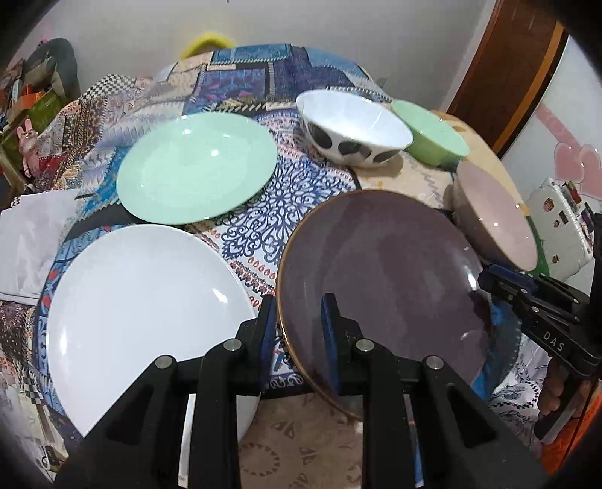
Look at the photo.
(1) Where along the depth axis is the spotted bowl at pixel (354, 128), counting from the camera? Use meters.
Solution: 0.287 meters
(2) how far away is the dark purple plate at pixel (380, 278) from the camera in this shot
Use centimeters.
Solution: 15.7 centimeters
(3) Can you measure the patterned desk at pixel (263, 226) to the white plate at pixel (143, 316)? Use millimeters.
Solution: 123 millimeters
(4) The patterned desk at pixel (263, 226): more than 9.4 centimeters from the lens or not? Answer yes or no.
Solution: Yes
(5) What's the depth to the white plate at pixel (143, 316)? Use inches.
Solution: 5.4 inches
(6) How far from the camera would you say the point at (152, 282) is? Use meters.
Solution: 0.149 meters
